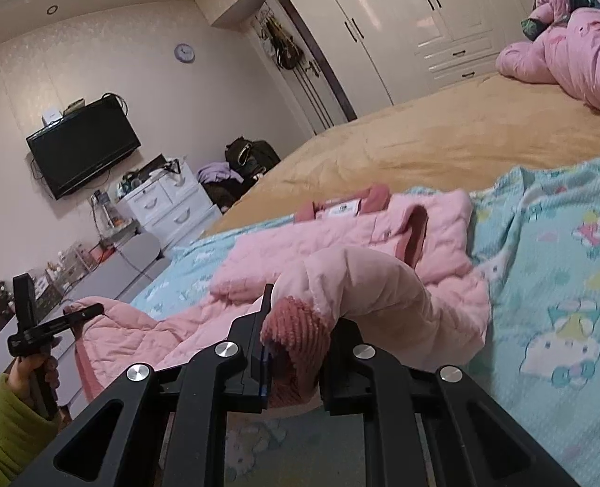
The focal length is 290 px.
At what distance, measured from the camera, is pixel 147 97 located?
1982 mm

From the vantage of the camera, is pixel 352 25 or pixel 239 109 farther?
pixel 239 109

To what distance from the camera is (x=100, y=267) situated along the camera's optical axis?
136.0cm

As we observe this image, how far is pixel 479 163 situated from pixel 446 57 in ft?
6.97

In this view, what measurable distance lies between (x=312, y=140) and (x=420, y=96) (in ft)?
4.32

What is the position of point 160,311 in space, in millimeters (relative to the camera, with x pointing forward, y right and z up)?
(735, -393, -199)

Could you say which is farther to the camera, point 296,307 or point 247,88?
point 247,88

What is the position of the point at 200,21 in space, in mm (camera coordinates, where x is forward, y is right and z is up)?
(2434, -1141, 2529)

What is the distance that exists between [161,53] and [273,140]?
1621 mm

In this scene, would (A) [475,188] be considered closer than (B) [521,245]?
No

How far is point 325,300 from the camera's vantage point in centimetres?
8.9

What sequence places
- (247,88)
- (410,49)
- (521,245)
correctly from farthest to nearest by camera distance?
1. (247,88)
2. (410,49)
3. (521,245)

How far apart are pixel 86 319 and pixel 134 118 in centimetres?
216.1

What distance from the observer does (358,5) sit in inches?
74.52

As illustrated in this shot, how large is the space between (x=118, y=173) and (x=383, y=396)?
2.25m

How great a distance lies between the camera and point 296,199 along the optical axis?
973 mm

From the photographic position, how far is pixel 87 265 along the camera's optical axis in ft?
4.90

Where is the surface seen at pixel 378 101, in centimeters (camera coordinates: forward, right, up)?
(245.8, 76.1, 135.5)

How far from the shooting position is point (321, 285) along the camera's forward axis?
92 millimetres

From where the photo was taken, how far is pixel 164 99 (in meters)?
2.11

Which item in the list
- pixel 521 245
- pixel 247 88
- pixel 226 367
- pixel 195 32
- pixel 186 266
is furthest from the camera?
pixel 247 88

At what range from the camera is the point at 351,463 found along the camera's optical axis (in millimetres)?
226

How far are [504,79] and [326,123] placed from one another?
2454 millimetres
